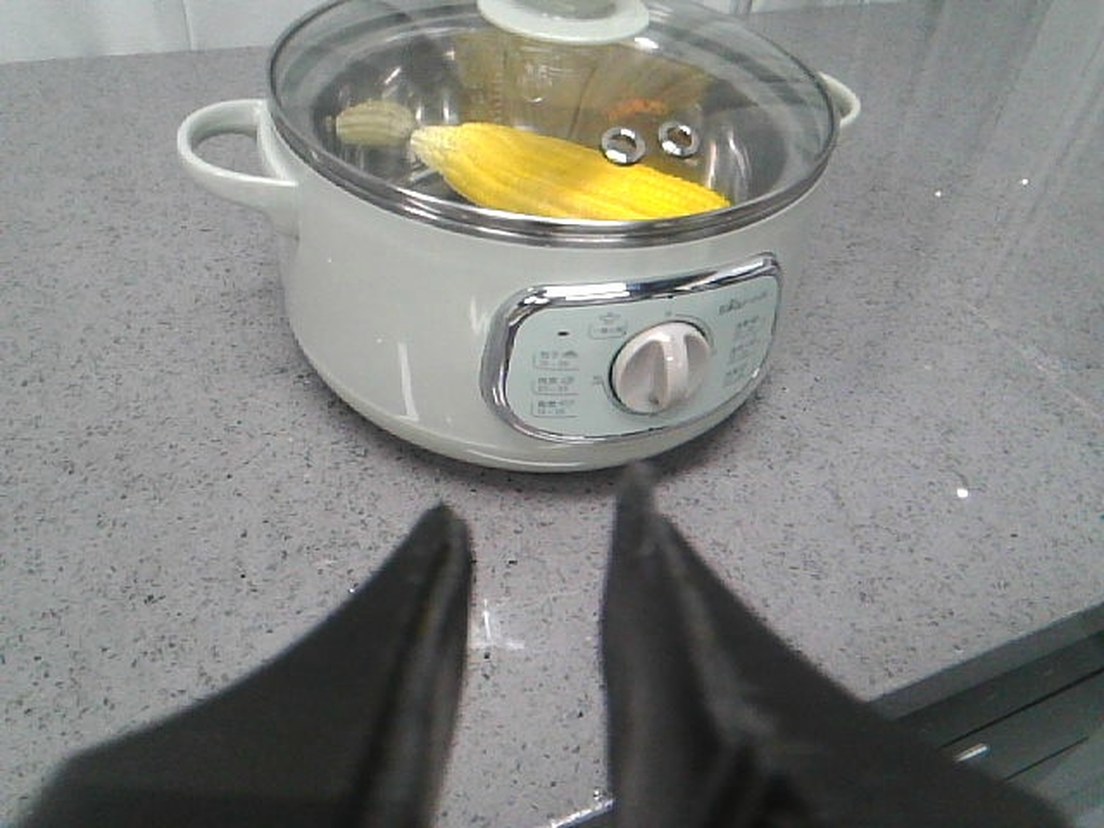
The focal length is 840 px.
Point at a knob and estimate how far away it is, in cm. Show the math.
Position in the image: (661, 363)
Edges: (614, 391), (708, 344)
Size in the image = √((708 - 614)² + (391 - 344)²) = 105 px
Physical size ≈ 3.9 cm
Distance from the camera = focal length · physical size / size in the image = 840 · 3.9 / 105 = 31.2 cm
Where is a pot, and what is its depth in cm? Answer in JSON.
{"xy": [504, 337], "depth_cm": 30.0}
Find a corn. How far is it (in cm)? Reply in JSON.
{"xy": [504, 168], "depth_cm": 41.1}
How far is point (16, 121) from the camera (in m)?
0.57
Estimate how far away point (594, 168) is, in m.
0.40
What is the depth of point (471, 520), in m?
0.36
